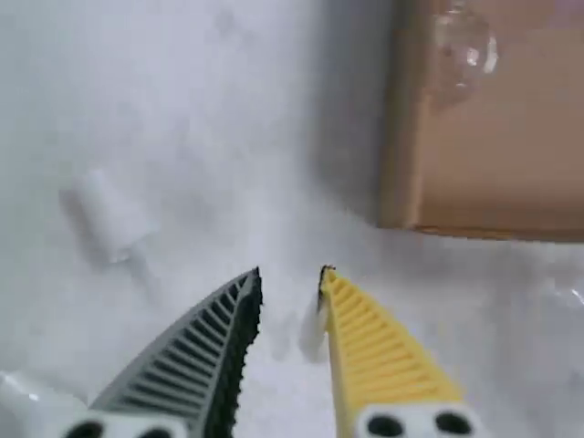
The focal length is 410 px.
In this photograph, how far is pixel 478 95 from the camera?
0.582 ft

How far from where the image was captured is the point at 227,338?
98 mm

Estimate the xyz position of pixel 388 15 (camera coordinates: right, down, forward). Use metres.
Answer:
(0.045, -0.086, 0.178)

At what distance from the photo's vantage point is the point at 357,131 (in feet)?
0.588

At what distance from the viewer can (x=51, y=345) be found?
182 mm

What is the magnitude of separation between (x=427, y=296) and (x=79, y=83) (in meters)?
0.175

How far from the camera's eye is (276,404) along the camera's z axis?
0.602ft

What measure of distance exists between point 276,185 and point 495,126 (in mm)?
97

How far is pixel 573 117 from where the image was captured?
17.9 centimetres

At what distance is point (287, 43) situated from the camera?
0.578 feet

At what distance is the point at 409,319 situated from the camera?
18.2 cm

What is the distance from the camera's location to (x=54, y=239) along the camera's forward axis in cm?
18.0

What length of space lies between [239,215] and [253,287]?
6.5 centimetres

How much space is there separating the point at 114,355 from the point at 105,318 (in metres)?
0.017

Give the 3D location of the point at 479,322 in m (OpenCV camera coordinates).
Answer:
(0.086, 0.047, 0.183)

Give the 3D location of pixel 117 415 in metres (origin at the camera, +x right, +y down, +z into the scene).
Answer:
(-0.030, 0.036, 0.075)

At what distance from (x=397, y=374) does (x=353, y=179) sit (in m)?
0.103

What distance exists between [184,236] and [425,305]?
10.9cm
